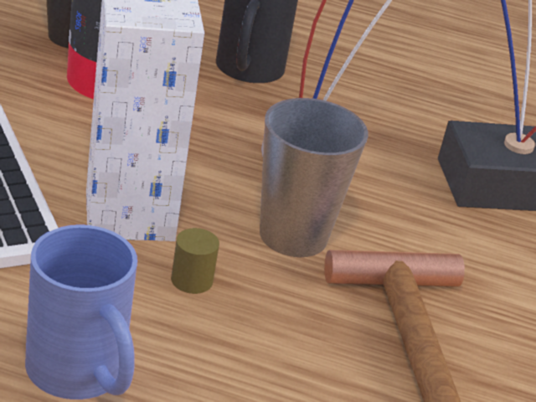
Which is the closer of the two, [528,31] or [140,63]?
[140,63]

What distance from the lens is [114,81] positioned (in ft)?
2.891

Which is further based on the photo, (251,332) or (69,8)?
(69,8)

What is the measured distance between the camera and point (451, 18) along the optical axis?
1400 millimetres

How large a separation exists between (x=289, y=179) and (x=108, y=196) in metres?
0.142

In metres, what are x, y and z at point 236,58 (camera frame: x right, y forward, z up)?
(-0.030, 1.158, 0.138)

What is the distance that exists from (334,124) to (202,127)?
0.602 ft

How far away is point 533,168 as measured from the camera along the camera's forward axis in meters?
1.068

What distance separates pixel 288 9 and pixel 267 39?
3.6 cm

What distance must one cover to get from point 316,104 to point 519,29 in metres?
0.510

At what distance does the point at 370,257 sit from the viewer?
95.8 centimetres

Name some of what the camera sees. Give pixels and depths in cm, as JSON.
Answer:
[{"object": "hammer", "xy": [407, 304], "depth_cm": 92.0}, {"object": "cylinder", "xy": [194, 260], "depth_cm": 91.0}]

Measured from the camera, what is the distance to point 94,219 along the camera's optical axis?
0.953 meters

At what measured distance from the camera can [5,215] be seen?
3.096 ft

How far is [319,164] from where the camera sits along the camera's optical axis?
92.0cm

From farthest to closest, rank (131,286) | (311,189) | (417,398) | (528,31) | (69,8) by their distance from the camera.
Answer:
(69,8) → (528,31) → (311,189) → (417,398) → (131,286)

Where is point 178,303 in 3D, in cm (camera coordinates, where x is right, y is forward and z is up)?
(-6.8, 91.7, -7.8)

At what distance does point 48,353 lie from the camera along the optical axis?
0.800m
